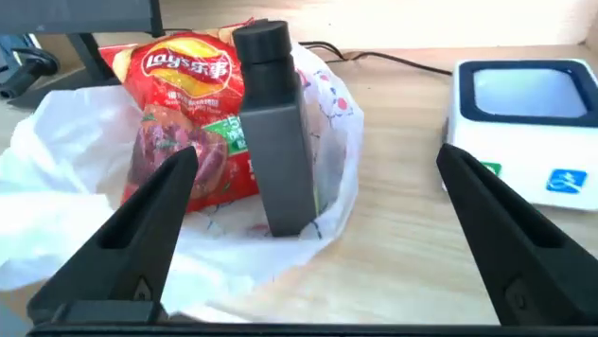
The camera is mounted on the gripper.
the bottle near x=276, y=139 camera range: 18.6 cm.
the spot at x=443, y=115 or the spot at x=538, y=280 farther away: The spot at x=443, y=115.
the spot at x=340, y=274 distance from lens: 21.1 cm.
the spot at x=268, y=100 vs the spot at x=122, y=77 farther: The spot at x=122, y=77.
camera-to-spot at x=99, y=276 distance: 6.6 cm.
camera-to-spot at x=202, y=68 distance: 29.0 cm.
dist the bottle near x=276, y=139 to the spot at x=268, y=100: 2.3 cm.
